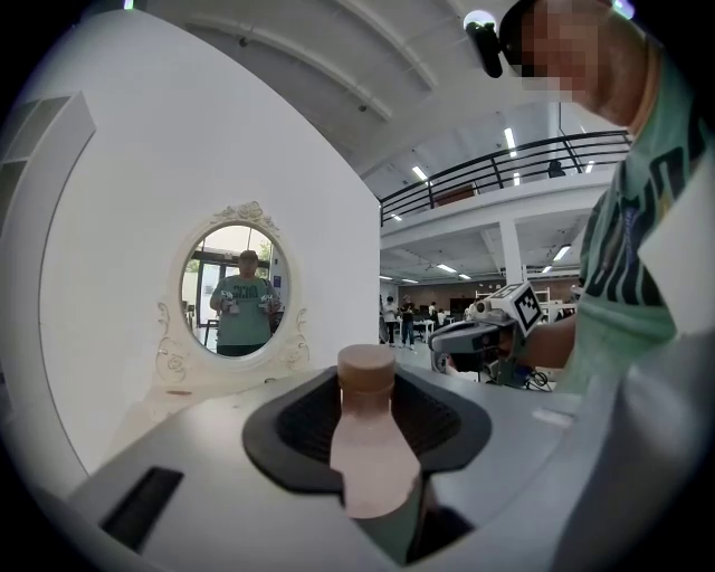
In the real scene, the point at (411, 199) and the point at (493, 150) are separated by 2.90m, point to point.
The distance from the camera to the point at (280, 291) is 0.76m.
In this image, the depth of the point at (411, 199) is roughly 3.24m.
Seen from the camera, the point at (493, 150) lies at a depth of 2.96m.
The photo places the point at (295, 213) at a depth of 0.79m.
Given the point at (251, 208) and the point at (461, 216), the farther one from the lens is the point at (461, 216).
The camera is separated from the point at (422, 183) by 2.96m.
